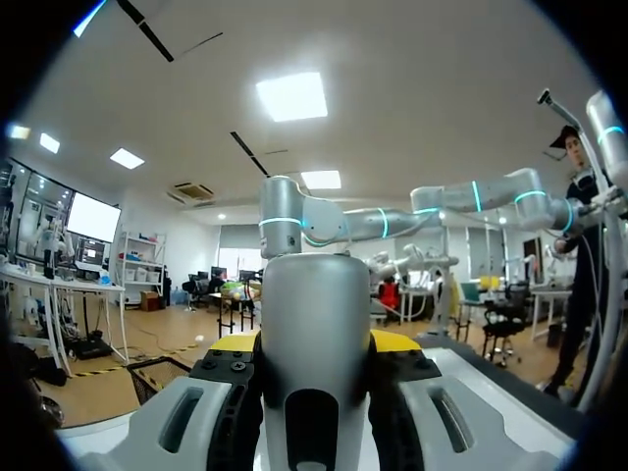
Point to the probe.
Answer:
(316, 353)

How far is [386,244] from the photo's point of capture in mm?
4840

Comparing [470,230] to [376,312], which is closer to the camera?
[376,312]

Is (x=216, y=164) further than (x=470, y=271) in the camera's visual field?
No

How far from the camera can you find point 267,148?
2.525 meters

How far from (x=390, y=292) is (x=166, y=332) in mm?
4235

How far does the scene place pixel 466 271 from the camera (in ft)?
14.416

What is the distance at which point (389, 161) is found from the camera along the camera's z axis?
2.752 m

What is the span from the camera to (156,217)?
3.770 m

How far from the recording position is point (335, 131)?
2210mm

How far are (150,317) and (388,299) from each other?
4756mm

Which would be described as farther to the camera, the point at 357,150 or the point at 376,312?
the point at 357,150

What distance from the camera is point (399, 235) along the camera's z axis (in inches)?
24.75

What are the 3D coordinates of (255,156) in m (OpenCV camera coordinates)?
(-0.904, -1.235, 2.692)

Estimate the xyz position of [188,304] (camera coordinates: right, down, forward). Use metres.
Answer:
(-3.151, 1.499, 4.167)

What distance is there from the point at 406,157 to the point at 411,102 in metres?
1.065

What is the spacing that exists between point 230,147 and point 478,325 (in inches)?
193.50

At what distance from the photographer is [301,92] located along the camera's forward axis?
1525mm
